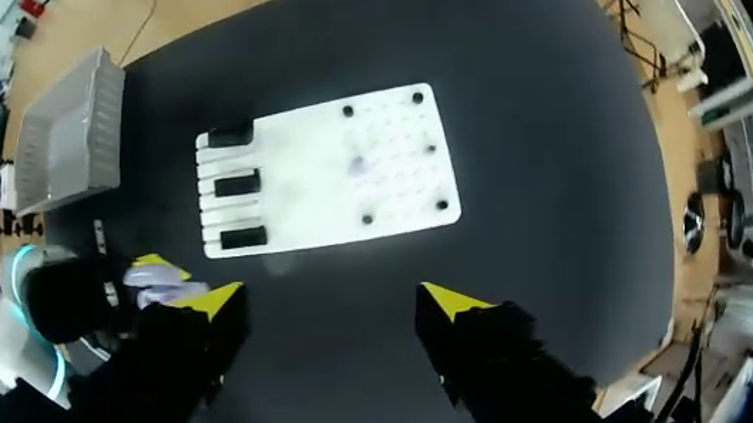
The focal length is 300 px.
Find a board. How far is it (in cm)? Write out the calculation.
Pixel: (332, 168)
Edge pixels: (308, 106), (336, 244)
Size in the image = √((336 - 308)² + (244 - 106)²) = 141 px
Actual size ≈ 15.9 cm
Distance from the camera = focal length × actual size / size in the image = 300 × 15.9 / 141 = 33.8 cm
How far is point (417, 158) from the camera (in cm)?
31.8
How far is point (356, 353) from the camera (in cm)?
30.3
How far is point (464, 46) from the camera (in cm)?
33.0
